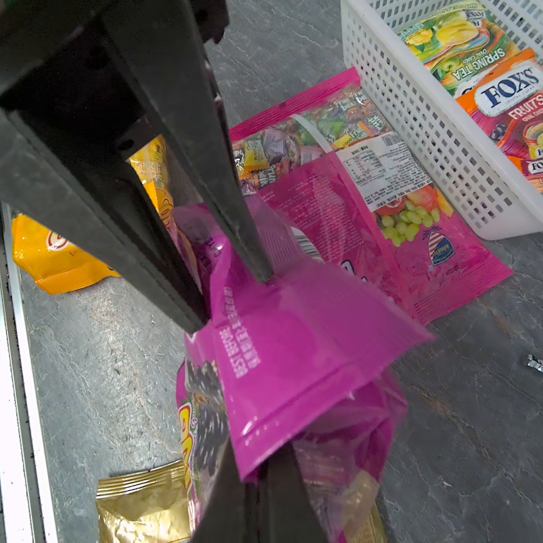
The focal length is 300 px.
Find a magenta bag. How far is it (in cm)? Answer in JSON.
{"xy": [361, 198], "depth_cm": 29.5}
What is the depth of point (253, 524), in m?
0.06
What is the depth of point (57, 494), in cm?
25.3
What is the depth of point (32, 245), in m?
0.26
